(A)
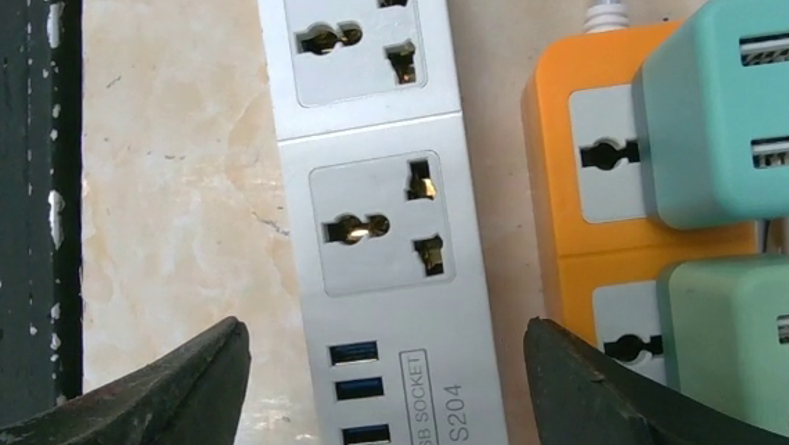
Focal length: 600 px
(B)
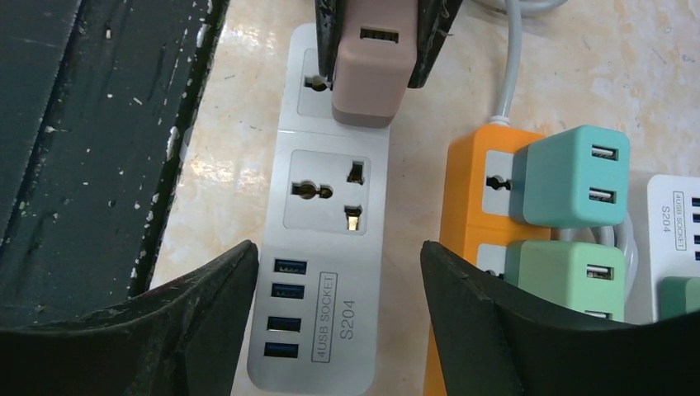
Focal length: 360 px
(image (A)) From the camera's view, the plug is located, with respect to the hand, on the right.
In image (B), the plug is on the right.
